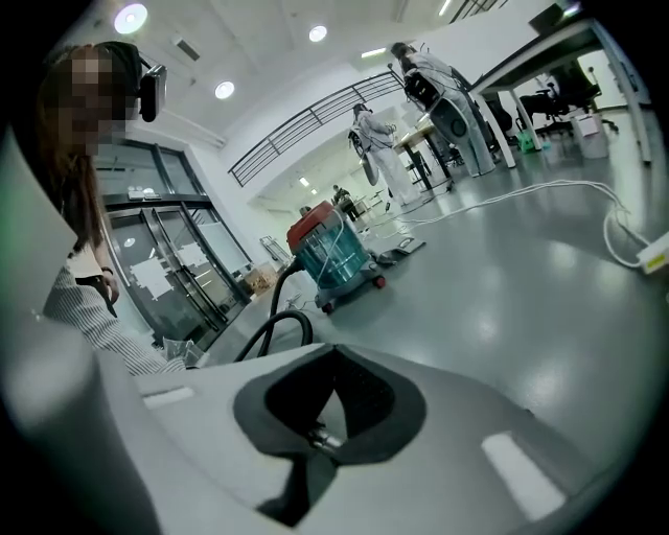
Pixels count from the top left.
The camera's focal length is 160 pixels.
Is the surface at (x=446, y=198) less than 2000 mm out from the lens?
Yes.
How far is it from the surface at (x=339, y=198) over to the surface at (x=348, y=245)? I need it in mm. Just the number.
4719
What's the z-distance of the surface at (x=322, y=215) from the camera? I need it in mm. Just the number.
640
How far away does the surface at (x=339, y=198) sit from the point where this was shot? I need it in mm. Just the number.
4861
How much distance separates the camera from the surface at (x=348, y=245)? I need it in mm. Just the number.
667
